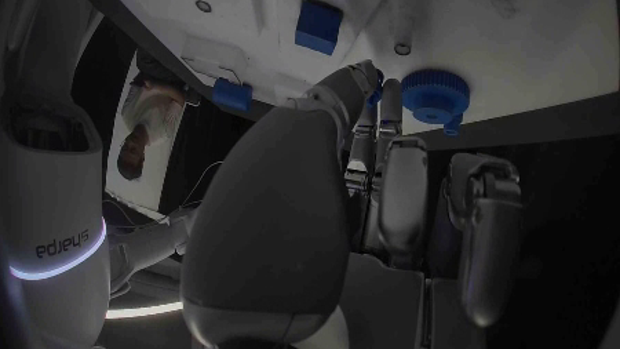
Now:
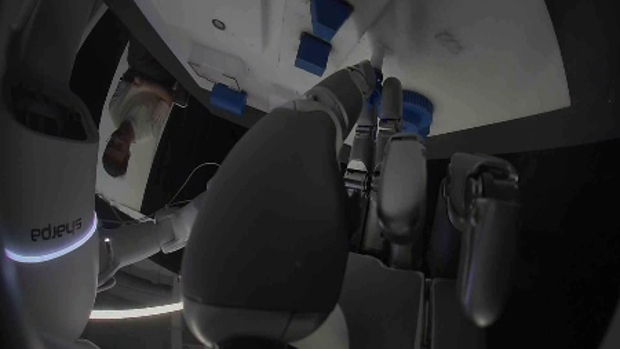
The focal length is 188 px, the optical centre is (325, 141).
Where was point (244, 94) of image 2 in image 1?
[248, 87]
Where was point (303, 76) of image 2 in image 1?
[311, 58]
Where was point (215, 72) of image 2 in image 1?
[211, 65]
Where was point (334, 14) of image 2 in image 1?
out of view
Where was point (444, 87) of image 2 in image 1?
[487, 64]
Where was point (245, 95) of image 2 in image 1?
[250, 89]
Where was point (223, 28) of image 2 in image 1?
[210, 10]
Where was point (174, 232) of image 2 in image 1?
[187, 233]
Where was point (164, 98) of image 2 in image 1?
[176, 99]
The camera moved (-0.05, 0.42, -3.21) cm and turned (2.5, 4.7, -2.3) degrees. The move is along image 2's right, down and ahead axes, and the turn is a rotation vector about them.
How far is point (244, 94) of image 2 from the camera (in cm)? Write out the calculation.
Same point in image 1: (248, 87)
Lens distortion: too large to triangulate
Depth ≈ 27.9 cm
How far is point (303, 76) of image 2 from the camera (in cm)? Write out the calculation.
Same point in image 1: (311, 58)
Lens distortion: too large to triangulate
Depth ≈ 17.7 cm
